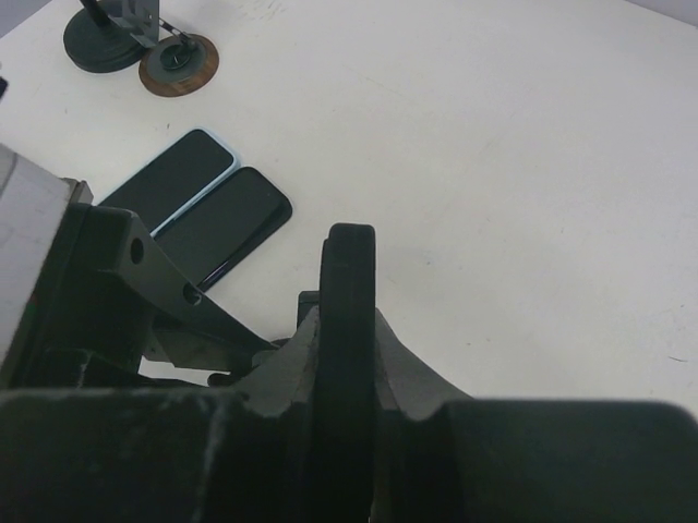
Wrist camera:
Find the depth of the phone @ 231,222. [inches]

15.6 inches

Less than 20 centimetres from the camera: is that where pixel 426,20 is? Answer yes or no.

no

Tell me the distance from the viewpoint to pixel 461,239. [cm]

38.2 centimetres

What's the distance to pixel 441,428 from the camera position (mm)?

37 millimetres

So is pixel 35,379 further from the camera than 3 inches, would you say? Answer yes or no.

yes

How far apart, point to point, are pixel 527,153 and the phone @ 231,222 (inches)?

11.5 inches

